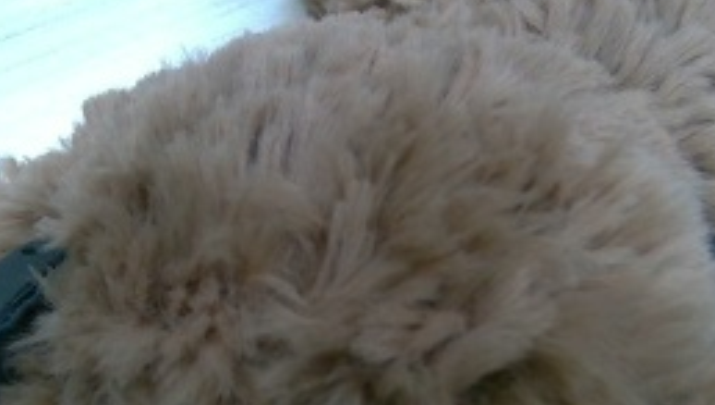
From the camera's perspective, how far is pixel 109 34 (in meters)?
0.184

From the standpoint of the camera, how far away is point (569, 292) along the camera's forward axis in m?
0.062

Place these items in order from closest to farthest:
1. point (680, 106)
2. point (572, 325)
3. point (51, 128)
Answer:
point (572, 325) < point (680, 106) < point (51, 128)

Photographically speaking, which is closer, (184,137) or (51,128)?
(184,137)

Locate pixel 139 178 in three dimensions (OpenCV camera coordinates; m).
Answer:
(-0.026, -0.003, 0.070)

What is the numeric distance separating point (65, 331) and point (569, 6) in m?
0.121

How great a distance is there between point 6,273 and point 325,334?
0.144ft

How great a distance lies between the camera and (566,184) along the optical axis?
2.71 inches

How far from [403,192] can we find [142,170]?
3.1cm

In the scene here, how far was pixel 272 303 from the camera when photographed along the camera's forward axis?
2.38 inches

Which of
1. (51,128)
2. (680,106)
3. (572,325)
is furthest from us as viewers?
(51,128)

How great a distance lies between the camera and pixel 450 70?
0.254 feet

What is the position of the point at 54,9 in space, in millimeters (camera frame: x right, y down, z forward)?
(-94, -60, 184)

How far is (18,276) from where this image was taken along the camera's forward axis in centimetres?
7.2

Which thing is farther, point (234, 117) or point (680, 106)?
point (680, 106)

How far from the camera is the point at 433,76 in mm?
76

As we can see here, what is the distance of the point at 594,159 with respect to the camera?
71 millimetres

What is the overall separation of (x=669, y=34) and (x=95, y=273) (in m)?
0.127

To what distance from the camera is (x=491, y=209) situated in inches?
2.59

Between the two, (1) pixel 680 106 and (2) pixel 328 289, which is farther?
(1) pixel 680 106

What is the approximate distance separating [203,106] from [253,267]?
2.5 cm

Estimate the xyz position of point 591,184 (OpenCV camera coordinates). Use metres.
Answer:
(0.026, -0.002, 0.069)
